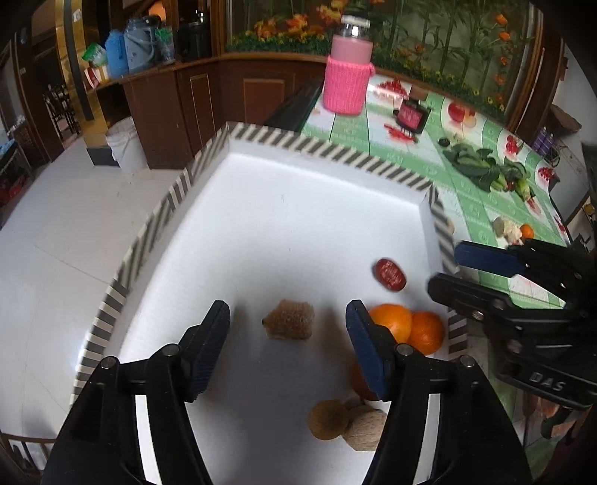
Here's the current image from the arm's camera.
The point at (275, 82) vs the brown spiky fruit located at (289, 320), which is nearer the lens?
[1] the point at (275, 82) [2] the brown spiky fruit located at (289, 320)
2
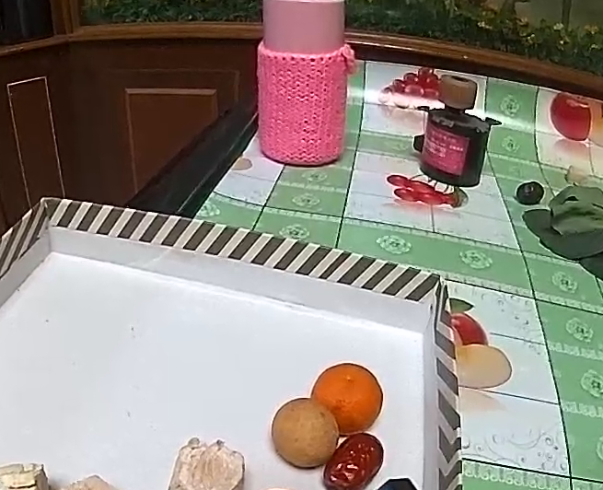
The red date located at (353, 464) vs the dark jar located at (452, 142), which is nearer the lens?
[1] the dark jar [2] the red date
2
